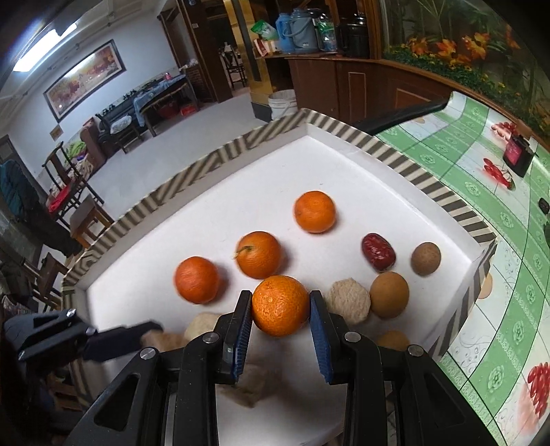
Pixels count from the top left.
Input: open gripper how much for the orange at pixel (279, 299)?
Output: 3.0 cm
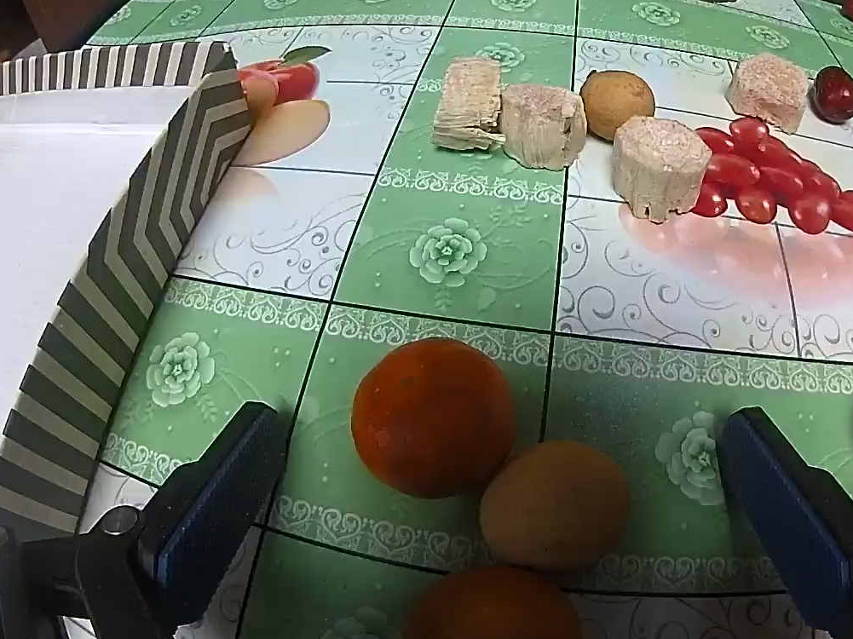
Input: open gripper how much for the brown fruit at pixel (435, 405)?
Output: 3.2 cm
